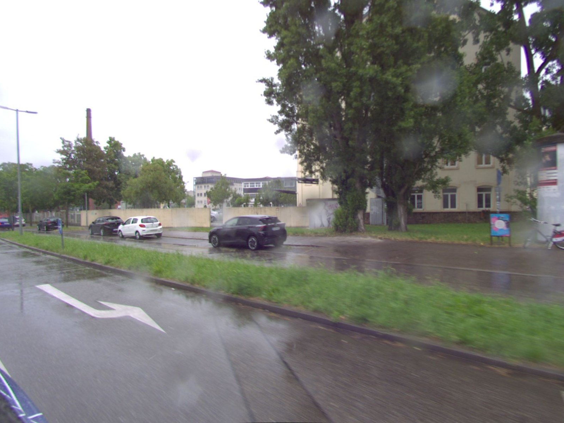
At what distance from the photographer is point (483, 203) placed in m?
31.5

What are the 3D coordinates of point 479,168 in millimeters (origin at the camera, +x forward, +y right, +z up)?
(31189, 17667, 3739)

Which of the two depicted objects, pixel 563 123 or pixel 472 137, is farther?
pixel 563 123

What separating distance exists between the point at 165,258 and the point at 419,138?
14.3 m

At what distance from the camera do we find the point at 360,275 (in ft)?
61.1

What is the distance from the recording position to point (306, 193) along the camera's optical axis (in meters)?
59.8

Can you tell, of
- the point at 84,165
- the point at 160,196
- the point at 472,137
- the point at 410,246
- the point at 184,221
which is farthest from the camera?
the point at 84,165

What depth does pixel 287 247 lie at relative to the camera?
53.7 feet

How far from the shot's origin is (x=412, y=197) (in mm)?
20074

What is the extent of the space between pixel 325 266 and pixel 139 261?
1834 centimetres

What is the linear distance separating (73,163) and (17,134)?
28.1m

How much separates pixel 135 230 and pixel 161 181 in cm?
1642

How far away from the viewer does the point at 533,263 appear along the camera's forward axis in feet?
33.3

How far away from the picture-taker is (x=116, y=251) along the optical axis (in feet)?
40.7

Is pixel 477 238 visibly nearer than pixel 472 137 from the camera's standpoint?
Yes

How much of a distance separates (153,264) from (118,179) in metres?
52.9

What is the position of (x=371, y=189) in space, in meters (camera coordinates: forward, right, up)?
(19.77, 5.03, 1.23)

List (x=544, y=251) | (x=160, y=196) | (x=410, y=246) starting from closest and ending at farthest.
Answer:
(x=544, y=251) < (x=410, y=246) < (x=160, y=196)

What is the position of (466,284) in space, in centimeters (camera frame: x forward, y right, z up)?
(3114, 1643, -635)

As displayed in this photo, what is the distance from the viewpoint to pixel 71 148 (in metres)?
49.9

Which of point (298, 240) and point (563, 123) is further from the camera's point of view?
point (563, 123)

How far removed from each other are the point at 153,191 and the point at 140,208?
375 centimetres

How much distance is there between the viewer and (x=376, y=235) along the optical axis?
17.4 metres
